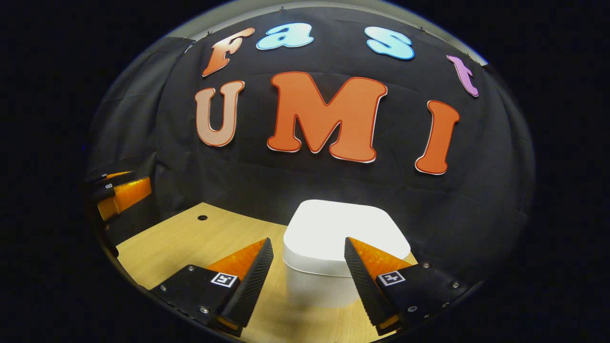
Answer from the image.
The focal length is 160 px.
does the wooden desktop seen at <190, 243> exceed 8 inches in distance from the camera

yes

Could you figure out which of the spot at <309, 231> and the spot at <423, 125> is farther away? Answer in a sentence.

It's the spot at <423, 125>.

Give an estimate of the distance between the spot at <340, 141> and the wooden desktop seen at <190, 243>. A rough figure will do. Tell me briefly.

roughly 26 inches

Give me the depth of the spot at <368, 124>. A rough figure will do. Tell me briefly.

15 inches, roughly.

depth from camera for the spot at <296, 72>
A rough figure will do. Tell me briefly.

Estimated at 13 inches.

